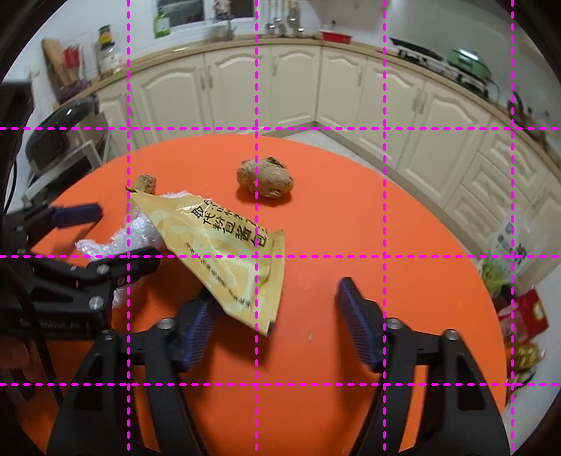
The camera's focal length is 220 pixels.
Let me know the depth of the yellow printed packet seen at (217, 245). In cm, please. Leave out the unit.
9.9

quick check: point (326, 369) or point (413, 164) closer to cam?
point (326, 369)

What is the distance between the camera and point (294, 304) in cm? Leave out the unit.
11.9

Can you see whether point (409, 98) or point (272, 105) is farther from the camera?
point (272, 105)

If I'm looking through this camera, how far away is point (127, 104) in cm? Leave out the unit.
78.9

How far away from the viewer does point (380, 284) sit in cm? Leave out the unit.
12.5

